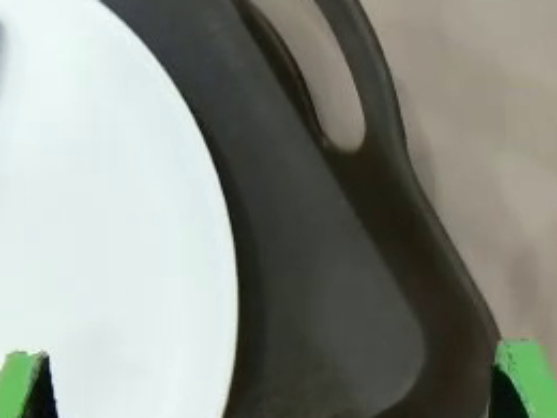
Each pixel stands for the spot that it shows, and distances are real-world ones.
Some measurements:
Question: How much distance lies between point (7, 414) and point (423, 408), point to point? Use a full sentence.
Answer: Between point (7, 414) and point (423, 408), the distance is 17.2 cm.

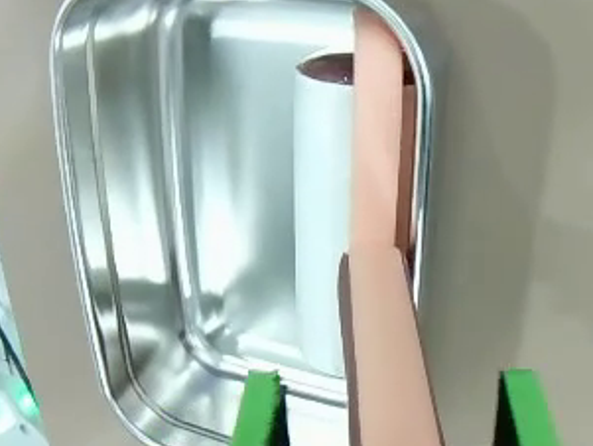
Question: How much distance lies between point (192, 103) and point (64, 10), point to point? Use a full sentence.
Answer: Between point (192, 103) and point (64, 10), the distance is 7.1 cm.

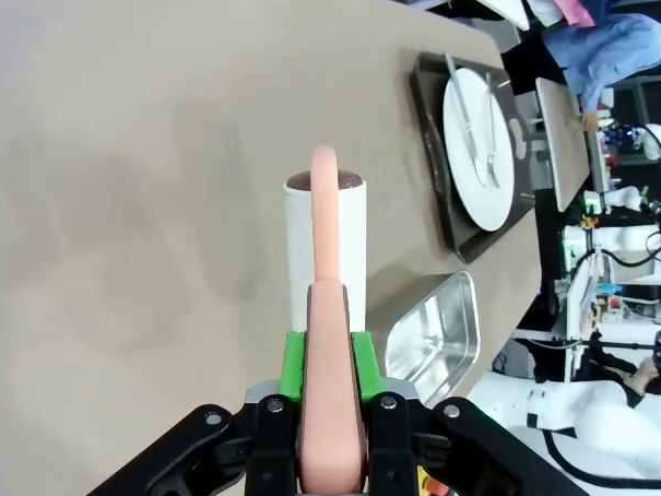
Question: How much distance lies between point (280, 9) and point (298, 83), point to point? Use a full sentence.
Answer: Between point (280, 9) and point (298, 83), the distance is 7.9 cm.

